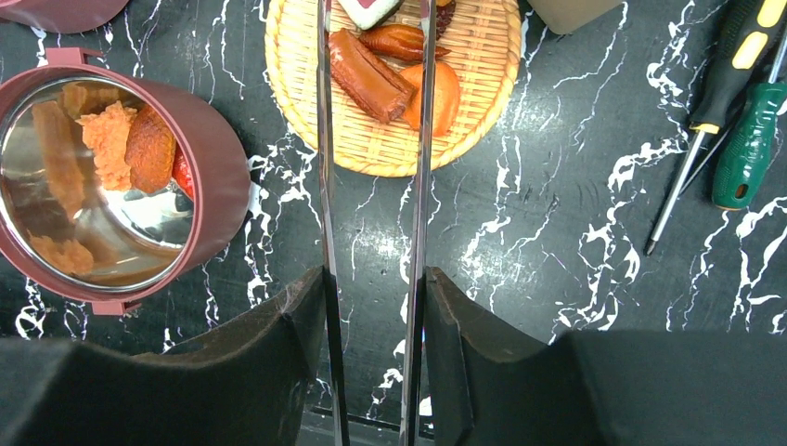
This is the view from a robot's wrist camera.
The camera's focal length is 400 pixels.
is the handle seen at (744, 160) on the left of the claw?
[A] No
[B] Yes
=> A
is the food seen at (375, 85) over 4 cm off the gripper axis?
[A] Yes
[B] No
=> B
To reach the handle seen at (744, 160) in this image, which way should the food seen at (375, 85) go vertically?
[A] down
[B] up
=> A
